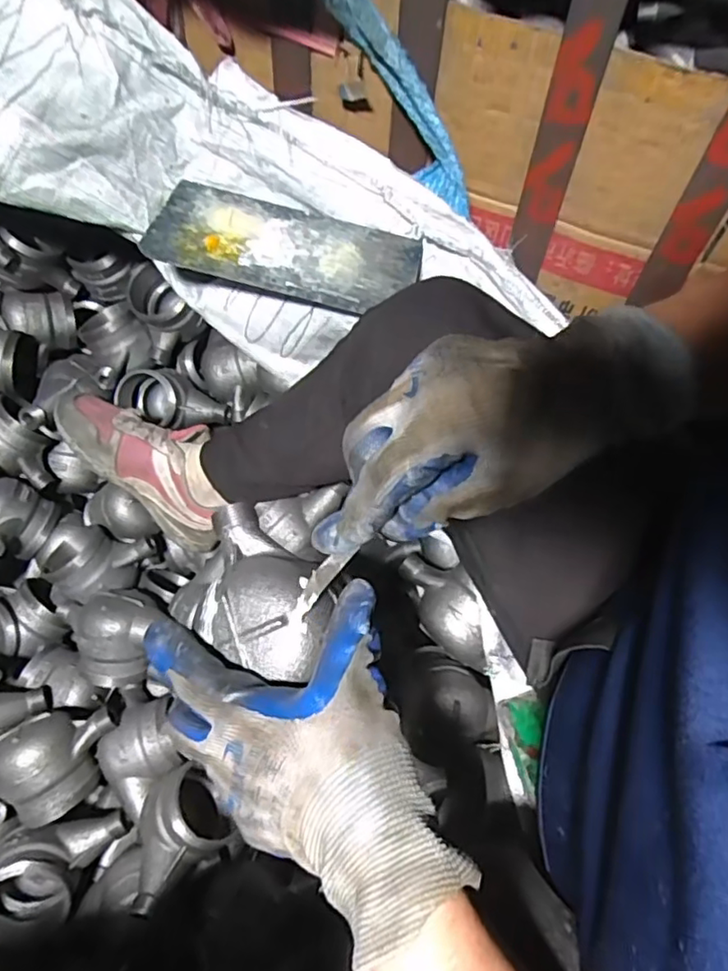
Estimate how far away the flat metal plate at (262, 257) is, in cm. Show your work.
Edge pixels: (155, 218), (413, 282)
Actual size ≈ 24.3 cm
Size in pixels = √((413 - 155)² + (282 - 218)²) = 266 px
Focal length ≈ 600 px
Depth = focal length · actual size / size in pixels = 600 · 24.3 / 266 = 54.8 cm
